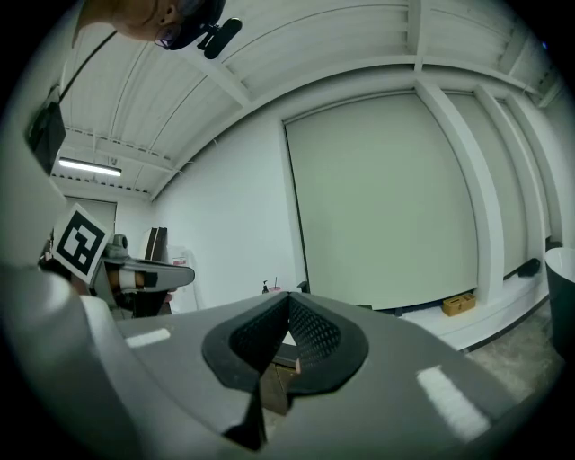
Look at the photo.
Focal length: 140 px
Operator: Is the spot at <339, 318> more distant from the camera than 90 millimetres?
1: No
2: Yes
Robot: 1: No
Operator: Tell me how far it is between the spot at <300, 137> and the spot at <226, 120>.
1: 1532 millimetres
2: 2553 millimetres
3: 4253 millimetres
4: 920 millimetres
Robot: 4: 920 millimetres
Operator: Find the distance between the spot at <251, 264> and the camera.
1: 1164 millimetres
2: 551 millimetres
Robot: 1: 1164 millimetres
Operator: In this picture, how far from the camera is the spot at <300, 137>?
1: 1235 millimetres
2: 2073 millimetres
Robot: 1: 1235 millimetres
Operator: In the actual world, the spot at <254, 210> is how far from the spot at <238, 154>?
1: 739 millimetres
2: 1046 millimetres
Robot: 1: 739 millimetres
